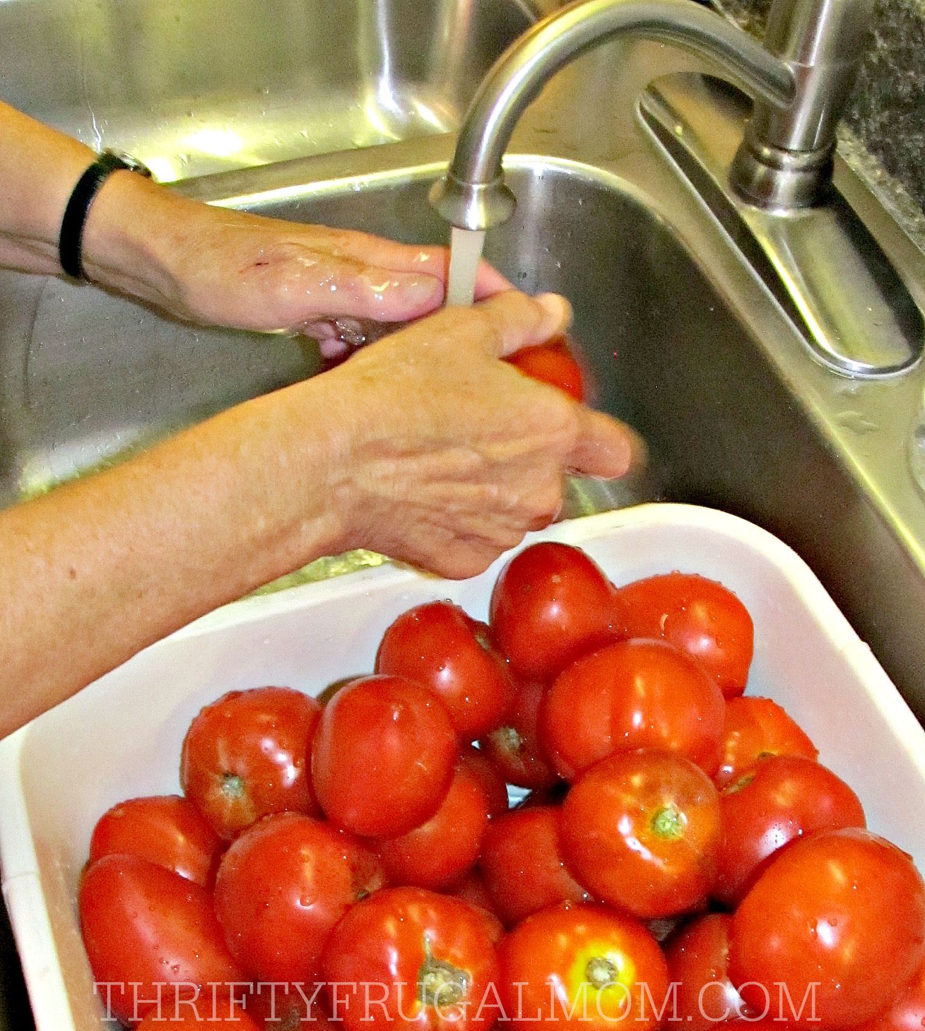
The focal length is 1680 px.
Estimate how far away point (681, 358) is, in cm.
83.1
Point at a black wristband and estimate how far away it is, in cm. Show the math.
Pixel: (85, 204)
Edges: (61, 266), (114, 152)
Size in pixels = √((114 - 61)² + (266 - 152)²) = 126 px
Real size ≈ 5.6 cm
Distance from the camera = focal length × real size / size in pixels = 1680 × 5.6 / 126 = 74.7 cm
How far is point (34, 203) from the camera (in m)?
0.734
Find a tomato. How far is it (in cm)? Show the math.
Pixel: (632, 708)
Edges: (539, 719), (722, 698)
Size in pixels = √((722 - 539)² + (719 - 698)²) = 184 px
Real size ≈ 7.1 cm
Distance from the camera = focal length × real size / size in pixels = 1680 × 7.1 / 184 = 64.8 cm
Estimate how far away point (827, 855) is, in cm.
59.5
